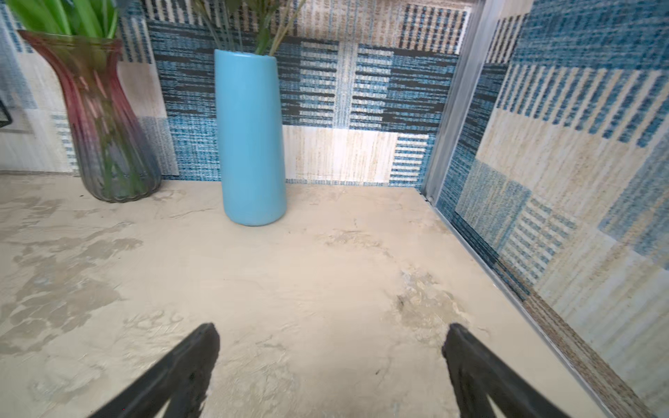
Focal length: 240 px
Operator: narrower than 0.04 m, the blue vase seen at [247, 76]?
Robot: no
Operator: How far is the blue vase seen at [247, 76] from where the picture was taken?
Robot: 27.4 cm
